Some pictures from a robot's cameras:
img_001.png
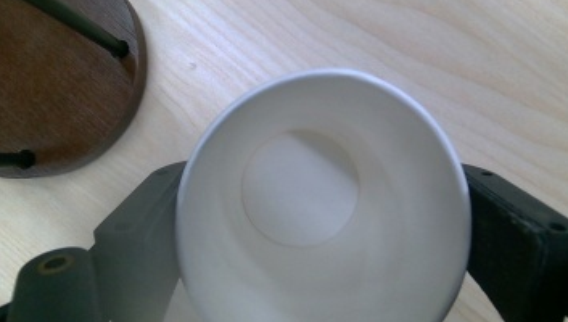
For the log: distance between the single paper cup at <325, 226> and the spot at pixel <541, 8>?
About 0.143 metres
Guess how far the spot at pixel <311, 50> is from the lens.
About 0.164 metres
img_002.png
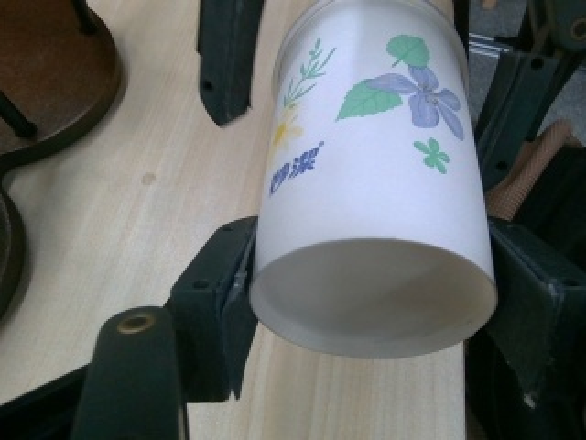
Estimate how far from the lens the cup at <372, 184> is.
About 0.066 metres
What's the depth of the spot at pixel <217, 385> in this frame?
About 0.072 metres
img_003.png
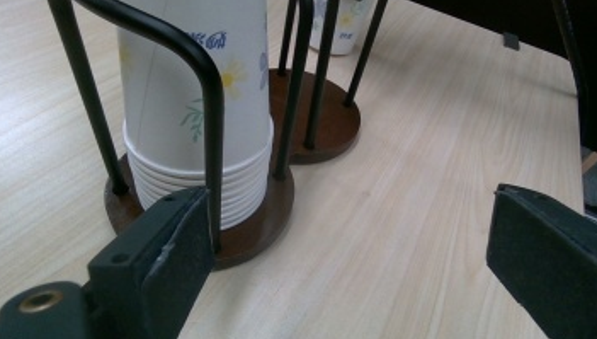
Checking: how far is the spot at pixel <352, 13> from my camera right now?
About 0.350 metres
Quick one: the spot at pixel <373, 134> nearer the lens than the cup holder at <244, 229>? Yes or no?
No
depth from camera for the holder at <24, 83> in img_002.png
About 0.190 metres
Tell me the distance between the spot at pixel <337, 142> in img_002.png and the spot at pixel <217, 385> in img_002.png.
About 0.049 metres
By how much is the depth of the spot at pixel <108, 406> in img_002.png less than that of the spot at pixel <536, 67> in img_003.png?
0.386 metres
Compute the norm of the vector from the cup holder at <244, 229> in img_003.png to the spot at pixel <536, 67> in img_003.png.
About 0.427 metres
